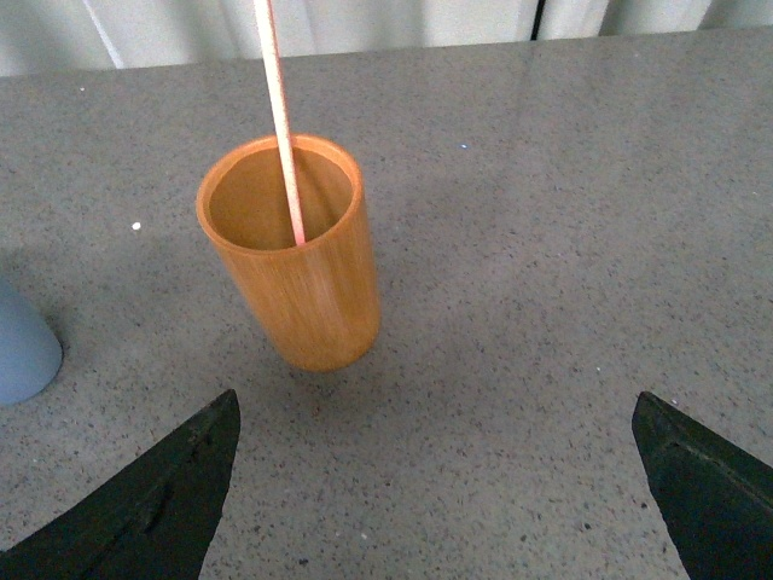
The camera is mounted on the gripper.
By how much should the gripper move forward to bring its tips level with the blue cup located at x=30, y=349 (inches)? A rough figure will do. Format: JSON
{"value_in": 6}
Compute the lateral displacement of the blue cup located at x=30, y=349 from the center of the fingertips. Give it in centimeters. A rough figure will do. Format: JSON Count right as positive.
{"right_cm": -23}
